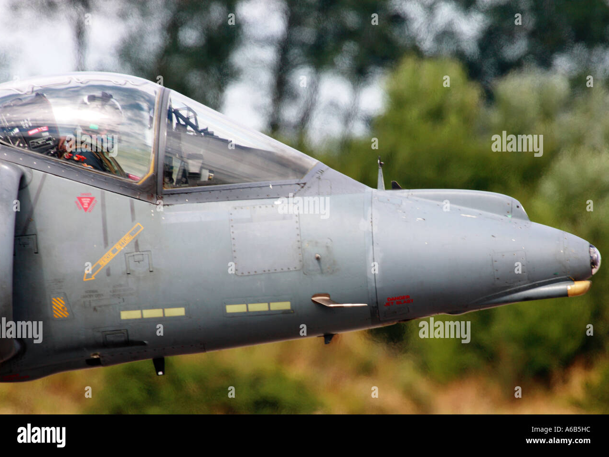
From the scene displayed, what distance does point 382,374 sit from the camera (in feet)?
60.1

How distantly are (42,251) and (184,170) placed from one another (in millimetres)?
1030

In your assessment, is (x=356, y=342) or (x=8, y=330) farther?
(x=356, y=342)

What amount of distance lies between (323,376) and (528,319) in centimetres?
314

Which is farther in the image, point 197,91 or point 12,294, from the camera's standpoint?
point 197,91

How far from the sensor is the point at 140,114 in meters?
8.91

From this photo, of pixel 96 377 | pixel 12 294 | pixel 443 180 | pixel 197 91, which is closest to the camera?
pixel 12 294

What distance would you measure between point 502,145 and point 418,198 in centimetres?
1616

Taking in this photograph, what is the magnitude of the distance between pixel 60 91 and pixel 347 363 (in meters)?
10.2

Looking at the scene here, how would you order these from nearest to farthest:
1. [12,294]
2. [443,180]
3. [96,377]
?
[12,294], [96,377], [443,180]

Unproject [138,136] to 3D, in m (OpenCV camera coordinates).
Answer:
(-1.05, -0.58, 8.77)

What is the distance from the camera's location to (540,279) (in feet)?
27.6

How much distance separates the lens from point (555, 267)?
839 centimetres

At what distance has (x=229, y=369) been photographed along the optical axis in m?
17.7

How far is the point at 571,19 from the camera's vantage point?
3532cm

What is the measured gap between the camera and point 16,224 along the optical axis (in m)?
8.32

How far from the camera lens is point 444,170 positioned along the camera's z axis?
2355 cm

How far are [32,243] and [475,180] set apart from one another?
15.5 m

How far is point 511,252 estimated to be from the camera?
8.35 m

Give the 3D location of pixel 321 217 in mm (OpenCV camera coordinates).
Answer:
(104, -65, 8438)

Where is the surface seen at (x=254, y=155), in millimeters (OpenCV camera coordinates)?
(-322, -472, 9023)

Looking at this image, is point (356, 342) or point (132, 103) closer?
point (132, 103)

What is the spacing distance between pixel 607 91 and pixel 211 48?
9.10 metres
